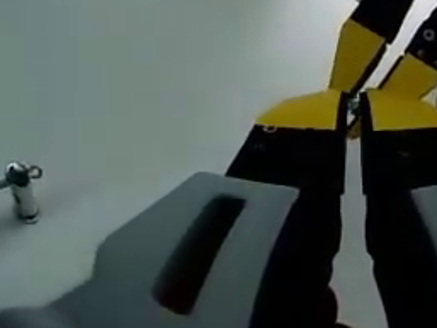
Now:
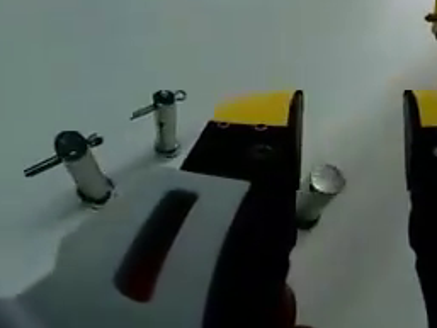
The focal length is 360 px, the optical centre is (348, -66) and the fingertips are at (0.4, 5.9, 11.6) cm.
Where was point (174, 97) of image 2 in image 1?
[28, 174]
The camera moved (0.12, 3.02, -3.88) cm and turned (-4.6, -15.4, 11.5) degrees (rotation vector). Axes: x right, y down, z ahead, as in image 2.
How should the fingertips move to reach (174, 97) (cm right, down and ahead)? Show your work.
In image 1: (28, 174)
Lens distortion: too large to triangulate
Depth by eye ≈ 16.9 cm
Right of the camera ≈ -9.8 cm
Down from the camera ≈ 9.2 cm
From the fingertips = (right, down, depth) - fingertips = (-9.8, 9.2, 16.9) - (0.4, 5.9, 11.6) = (-10.2, 3.3, 5.3) cm
Between the fingers? no
